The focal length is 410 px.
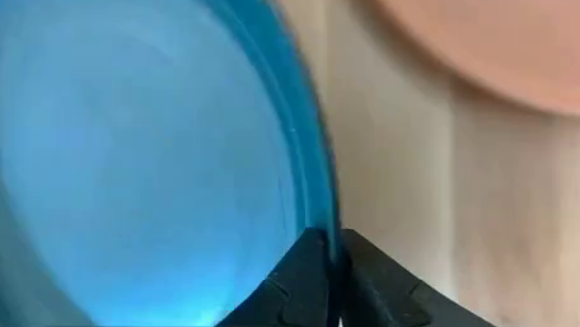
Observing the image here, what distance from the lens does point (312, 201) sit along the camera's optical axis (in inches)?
4.71

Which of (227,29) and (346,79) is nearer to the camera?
(227,29)

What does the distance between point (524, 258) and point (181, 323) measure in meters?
0.12

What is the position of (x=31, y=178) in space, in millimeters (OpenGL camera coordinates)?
(-105, -6, -168)

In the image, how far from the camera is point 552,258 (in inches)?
5.48

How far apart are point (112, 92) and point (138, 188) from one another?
0.04 metres

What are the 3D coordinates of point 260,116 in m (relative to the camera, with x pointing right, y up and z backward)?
(-0.009, 0.015, -0.131)

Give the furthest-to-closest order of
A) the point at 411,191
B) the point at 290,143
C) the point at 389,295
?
the point at 411,191, the point at 290,143, the point at 389,295

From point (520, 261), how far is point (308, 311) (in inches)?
4.38

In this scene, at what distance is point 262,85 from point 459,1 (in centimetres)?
7.7

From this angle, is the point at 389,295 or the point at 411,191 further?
the point at 411,191

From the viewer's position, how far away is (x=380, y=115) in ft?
0.49

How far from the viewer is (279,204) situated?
129mm

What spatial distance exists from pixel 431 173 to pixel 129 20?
0.391 ft

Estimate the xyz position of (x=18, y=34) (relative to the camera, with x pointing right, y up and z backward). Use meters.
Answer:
(-0.106, 0.050, -0.163)

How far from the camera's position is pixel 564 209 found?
139 millimetres

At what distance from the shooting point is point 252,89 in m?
0.13

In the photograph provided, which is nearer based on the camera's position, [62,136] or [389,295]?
[389,295]

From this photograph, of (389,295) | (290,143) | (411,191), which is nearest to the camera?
(389,295)

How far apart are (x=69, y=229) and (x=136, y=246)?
0.03 m

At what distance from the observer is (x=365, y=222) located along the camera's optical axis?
152 millimetres

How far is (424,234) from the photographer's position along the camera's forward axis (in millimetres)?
148

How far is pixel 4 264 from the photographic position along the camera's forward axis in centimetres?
17.4
